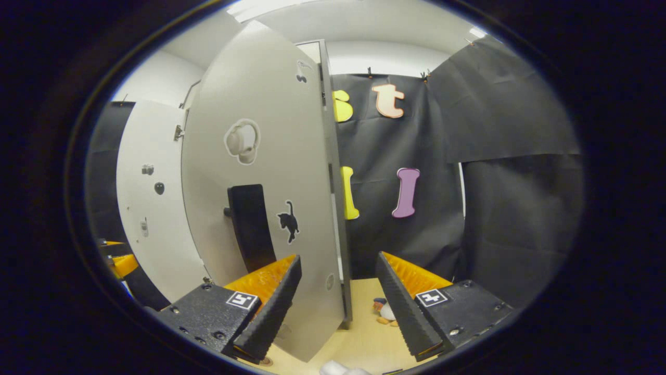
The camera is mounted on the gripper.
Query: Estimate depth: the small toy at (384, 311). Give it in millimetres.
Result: 424 millimetres
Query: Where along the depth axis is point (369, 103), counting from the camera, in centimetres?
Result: 81.9 centimetres
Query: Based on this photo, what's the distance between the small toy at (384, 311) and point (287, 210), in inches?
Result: 22.0 inches
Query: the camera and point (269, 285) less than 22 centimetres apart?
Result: yep
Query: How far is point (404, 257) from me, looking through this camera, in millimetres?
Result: 871 millimetres
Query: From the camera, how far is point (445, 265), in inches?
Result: 32.2 inches
